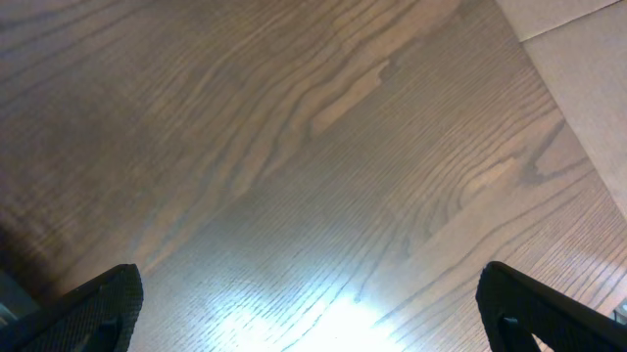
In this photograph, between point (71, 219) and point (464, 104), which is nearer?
point (71, 219)

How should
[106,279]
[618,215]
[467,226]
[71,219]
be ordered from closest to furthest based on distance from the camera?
1. [106,279]
2. [71,219]
3. [467,226]
4. [618,215]

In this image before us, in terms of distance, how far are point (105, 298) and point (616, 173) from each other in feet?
1.788

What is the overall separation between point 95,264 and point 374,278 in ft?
0.963

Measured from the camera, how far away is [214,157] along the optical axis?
0.326 metres

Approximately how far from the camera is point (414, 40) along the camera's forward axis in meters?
0.360

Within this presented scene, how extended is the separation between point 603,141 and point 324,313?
0.396 meters

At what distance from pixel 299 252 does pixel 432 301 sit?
178 mm

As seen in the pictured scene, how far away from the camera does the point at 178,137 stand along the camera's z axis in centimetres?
31.8

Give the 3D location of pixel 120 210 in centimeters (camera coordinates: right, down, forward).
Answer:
(-18.8, 3.6, 31.2)

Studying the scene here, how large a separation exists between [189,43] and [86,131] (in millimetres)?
130

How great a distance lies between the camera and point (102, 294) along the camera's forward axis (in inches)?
2.93

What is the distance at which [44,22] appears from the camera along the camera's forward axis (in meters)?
0.290

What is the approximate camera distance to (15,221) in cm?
29.5

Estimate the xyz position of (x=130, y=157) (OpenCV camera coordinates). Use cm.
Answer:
(-17.7, -1.7, 31.1)

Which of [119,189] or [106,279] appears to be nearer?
[106,279]

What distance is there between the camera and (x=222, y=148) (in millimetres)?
327

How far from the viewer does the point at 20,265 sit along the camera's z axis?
298mm

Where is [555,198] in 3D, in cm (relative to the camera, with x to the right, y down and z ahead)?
(31.9, 3.2, 40.9)

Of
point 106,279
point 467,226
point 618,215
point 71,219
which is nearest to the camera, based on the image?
point 106,279

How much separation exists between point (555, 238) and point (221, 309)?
0.427 m

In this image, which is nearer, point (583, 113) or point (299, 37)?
point (299, 37)

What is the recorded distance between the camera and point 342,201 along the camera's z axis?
355 millimetres
